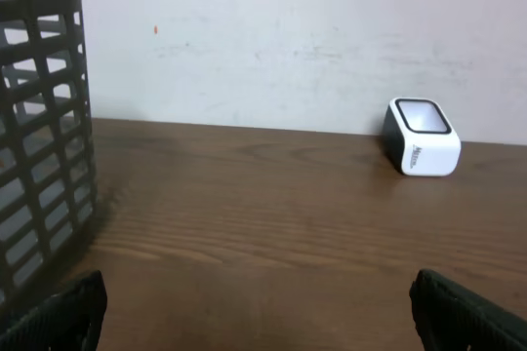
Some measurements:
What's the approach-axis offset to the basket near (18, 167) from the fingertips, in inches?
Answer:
4.5 in
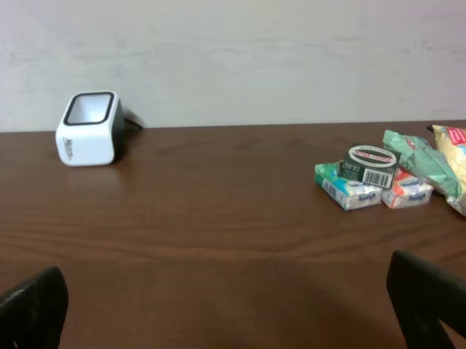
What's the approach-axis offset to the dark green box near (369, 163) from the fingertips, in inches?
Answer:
10.8 in
